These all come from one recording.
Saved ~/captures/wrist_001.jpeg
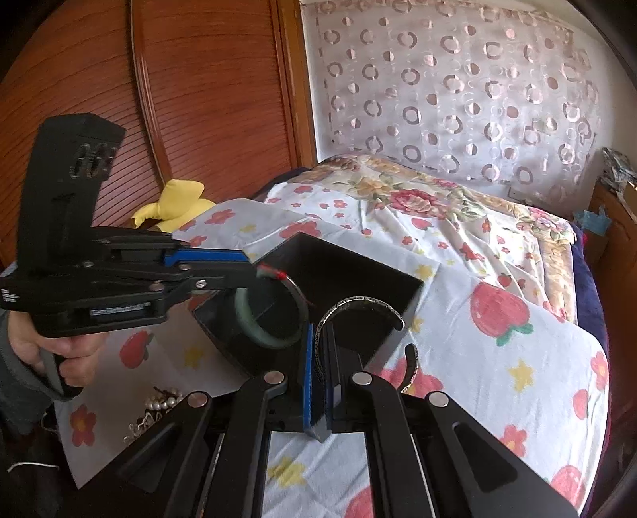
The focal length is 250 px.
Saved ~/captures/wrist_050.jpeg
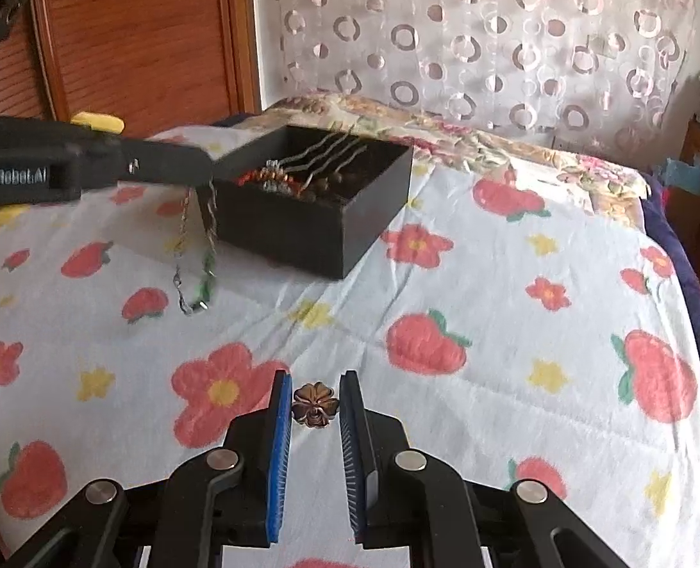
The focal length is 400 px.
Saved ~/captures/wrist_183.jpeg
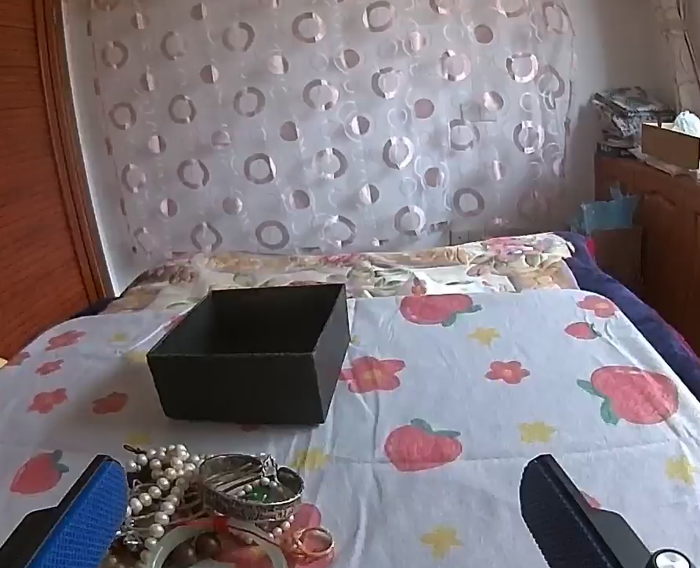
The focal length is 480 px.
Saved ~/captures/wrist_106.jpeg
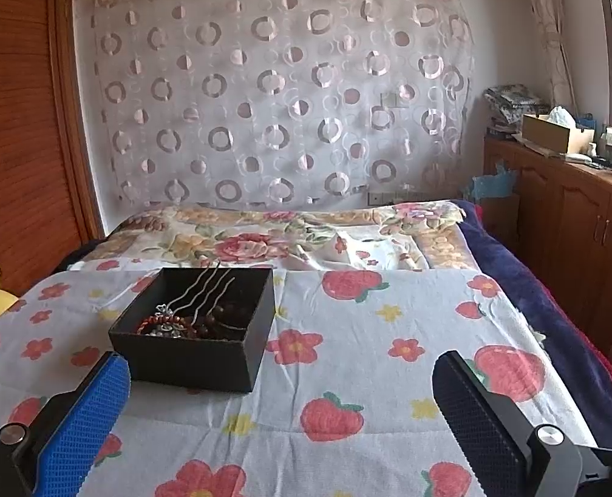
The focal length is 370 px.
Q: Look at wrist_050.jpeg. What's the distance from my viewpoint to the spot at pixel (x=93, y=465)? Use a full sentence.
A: The spot at pixel (x=93, y=465) sits 6.0 in from the camera.
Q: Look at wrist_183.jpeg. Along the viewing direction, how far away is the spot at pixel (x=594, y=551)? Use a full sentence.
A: The distance from the camera to the spot at pixel (x=594, y=551) is 2.6 in.
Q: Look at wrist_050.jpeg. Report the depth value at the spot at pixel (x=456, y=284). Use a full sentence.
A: Looking through the camera, the spot at pixel (x=456, y=284) is about 10.5 in away.
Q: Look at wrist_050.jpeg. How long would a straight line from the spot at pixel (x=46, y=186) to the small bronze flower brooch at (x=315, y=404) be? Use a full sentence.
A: Measured in 3D, the distance from the spot at pixel (x=46, y=186) to the small bronze flower brooch at (x=315, y=404) is 4.3 in.
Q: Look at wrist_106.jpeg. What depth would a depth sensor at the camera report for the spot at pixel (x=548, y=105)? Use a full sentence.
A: The estimated depth of the spot at pixel (x=548, y=105) from the camera is 66.8 in.
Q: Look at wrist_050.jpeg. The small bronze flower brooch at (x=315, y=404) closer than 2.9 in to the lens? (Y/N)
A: N.
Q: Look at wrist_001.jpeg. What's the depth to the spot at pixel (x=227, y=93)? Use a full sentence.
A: The distance between the lens and the spot at pixel (x=227, y=93) is 30.0 in.
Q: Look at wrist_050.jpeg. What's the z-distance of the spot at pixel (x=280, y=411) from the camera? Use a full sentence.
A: The spot at pixel (x=280, y=411) appears at a camera distance of 3.8 in.
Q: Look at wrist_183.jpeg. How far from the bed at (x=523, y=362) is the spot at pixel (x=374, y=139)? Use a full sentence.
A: A string stretched from the spot at pixel (x=374, y=139) to the bed at (x=523, y=362) would measure 74.0 in.
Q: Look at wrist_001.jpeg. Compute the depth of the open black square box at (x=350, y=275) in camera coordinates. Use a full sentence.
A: The depth of the open black square box at (x=350, y=275) is 8.0 in.
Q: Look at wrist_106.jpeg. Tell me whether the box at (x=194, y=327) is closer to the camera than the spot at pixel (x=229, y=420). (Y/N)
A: N.
